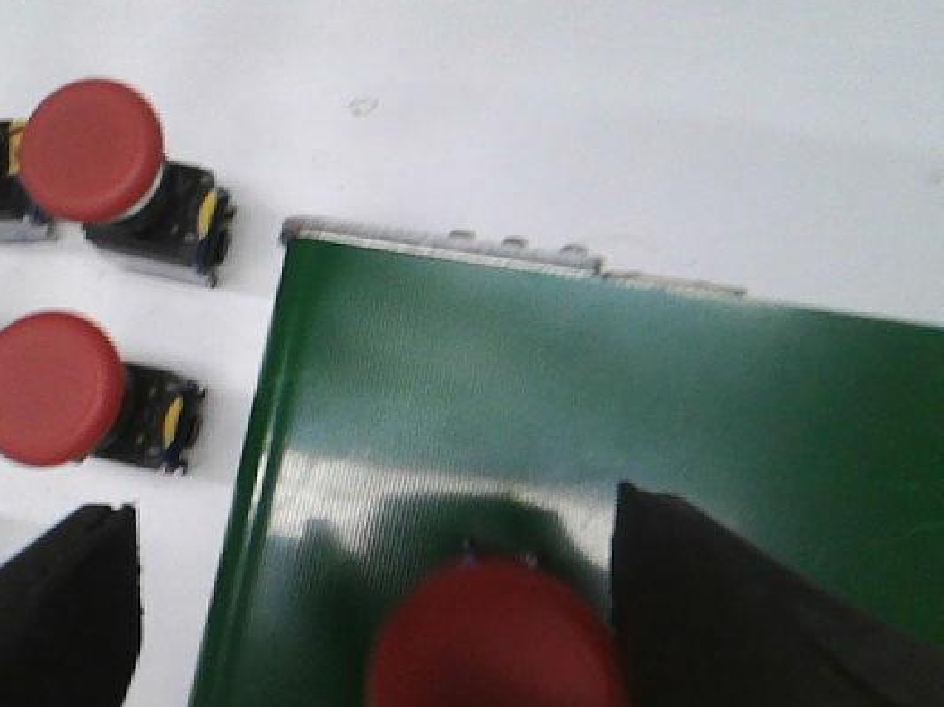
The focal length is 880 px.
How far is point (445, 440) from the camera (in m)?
0.21
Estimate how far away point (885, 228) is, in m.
0.27
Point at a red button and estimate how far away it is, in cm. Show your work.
Position in the image: (49, 384)
Endpoints: (48, 313), (48, 463)
Size in pixels = 463 - 313 = 150 px
True size ≈ 3.7 cm
Distance from the camera = focal length × true size / size in pixels = 880 × 3.7 / 150 = 21.7 cm
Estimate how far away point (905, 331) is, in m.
0.20
